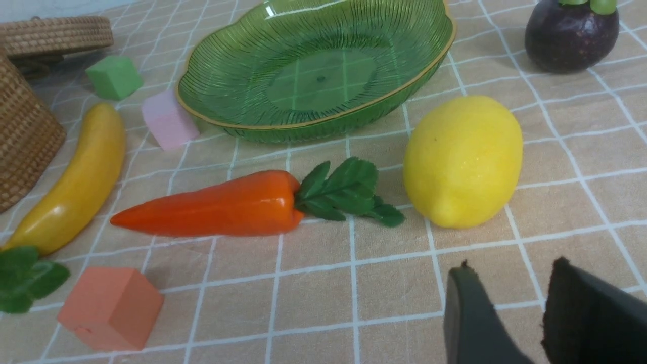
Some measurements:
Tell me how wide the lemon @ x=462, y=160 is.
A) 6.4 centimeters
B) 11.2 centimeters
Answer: A
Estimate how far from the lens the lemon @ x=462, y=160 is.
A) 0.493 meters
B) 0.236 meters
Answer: B
